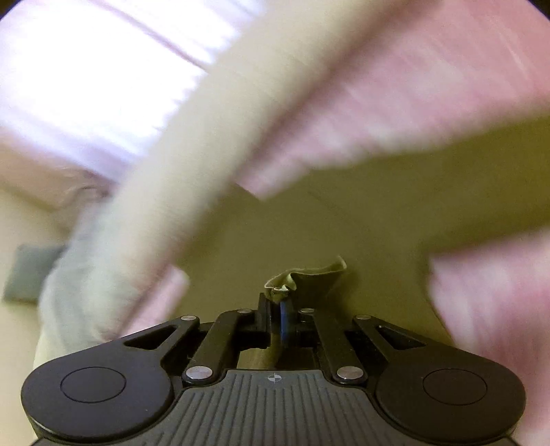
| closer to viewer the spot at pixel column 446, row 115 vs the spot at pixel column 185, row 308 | The spot at pixel column 446, row 115 |
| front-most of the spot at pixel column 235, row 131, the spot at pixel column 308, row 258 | The spot at pixel column 308, row 258 |
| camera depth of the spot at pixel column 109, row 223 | 26.5 in |
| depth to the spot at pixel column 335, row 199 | 10.1 in |
